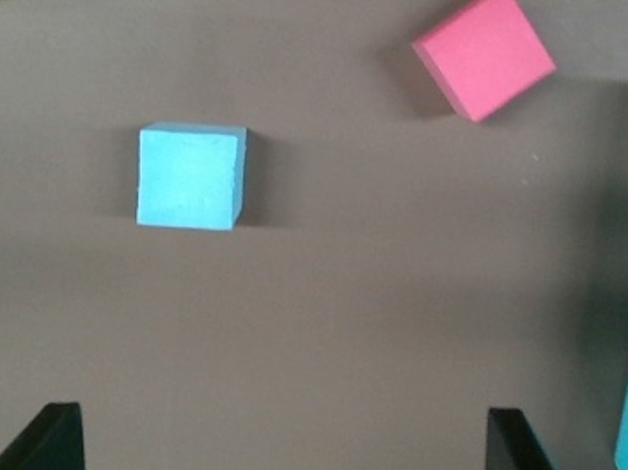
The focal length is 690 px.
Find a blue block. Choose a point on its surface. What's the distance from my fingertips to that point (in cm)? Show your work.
Where the fingertips would meet: at (291, 422), depth ≈ 16.4 cm
Blue block: at (192, 165), depth ≈ 43.0 cm
Ahead = object depth - fingertip depth = 43.0 - 16.4 = 26.6 cm
Right of the fingertips ≈ -7.9 cm
Down from the fingertips ≈ -6.4 cm
Total distance = √(ahead² + right² + down²) = √(26.6² + (-7.9)² + (-6.4)²) = 28.5 cm
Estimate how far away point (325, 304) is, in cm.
50.6
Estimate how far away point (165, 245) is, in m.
0.498
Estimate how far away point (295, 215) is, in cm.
49.4
